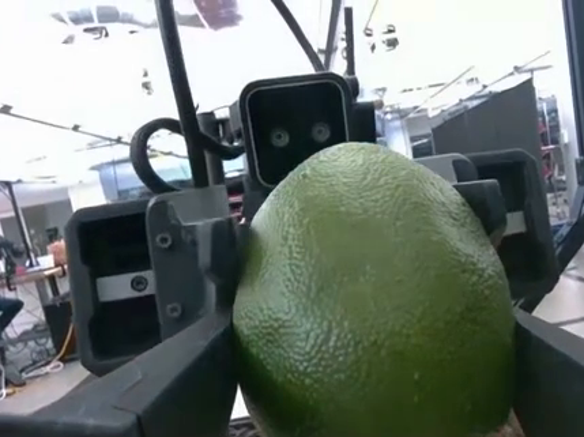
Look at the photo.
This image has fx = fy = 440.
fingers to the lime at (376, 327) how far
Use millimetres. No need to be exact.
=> 33
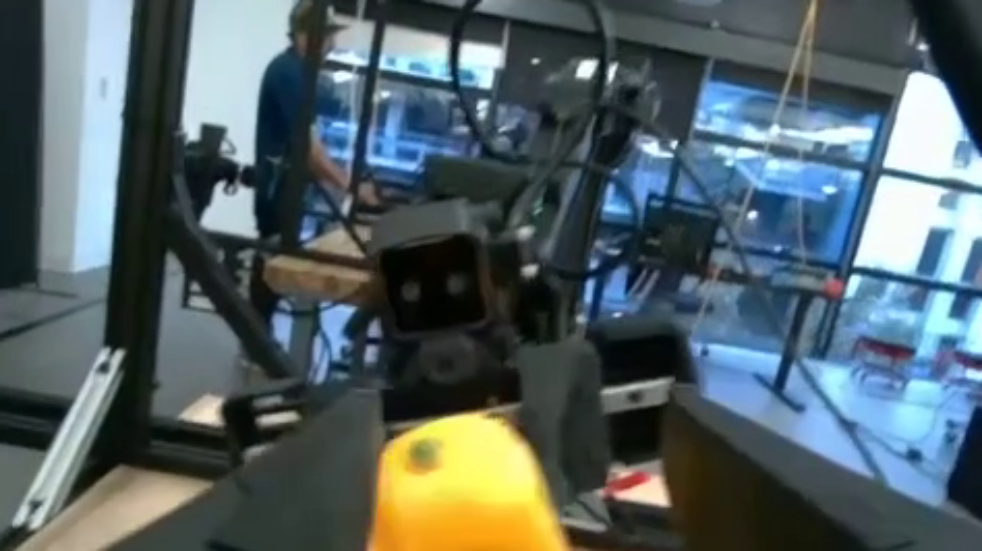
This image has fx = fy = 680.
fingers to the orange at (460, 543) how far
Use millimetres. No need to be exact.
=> 53
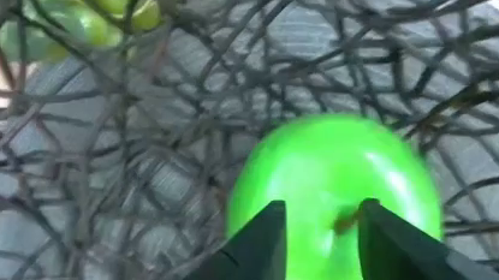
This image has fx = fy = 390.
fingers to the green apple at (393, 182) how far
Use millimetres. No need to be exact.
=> 32
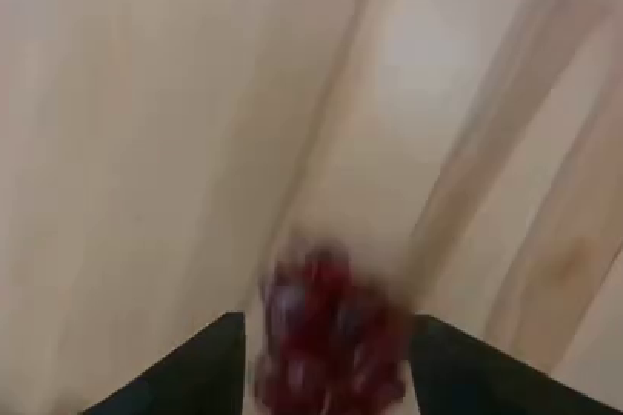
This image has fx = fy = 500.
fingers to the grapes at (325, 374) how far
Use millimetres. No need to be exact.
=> 77
